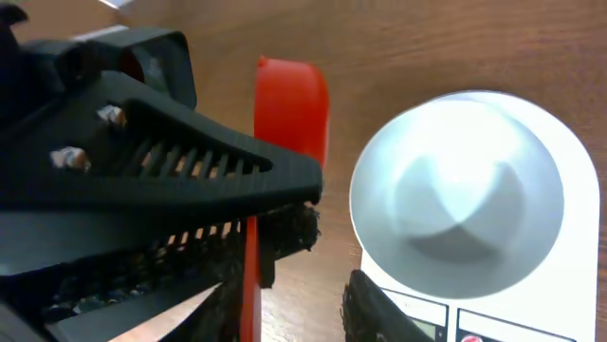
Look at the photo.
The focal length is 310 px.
Width of the bowl near <454, 199> please. Answer: 11.7 cm.
